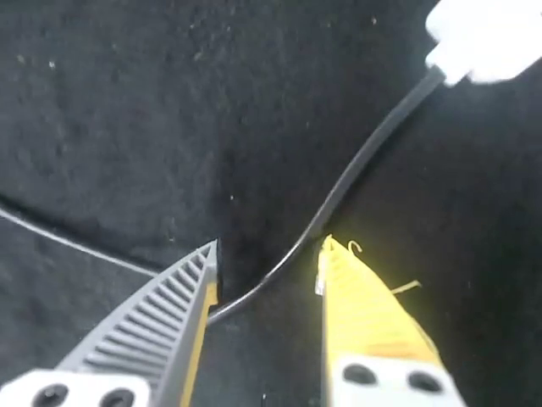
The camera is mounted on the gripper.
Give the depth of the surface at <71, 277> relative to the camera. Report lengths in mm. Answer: 132
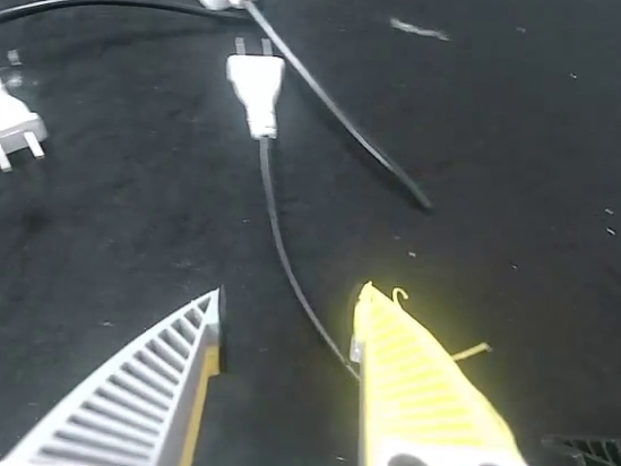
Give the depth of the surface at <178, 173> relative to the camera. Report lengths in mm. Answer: 207
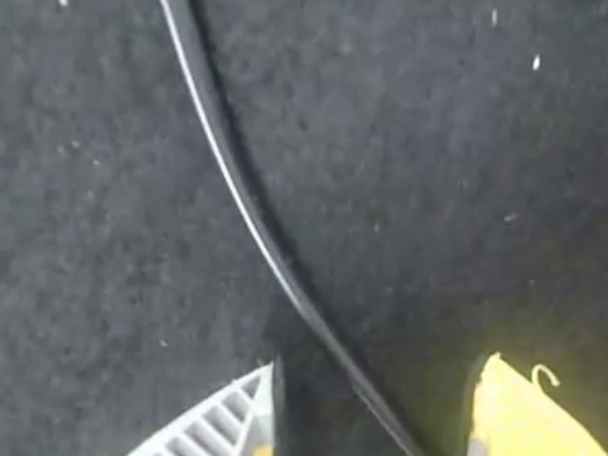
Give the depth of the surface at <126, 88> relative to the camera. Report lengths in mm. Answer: 111
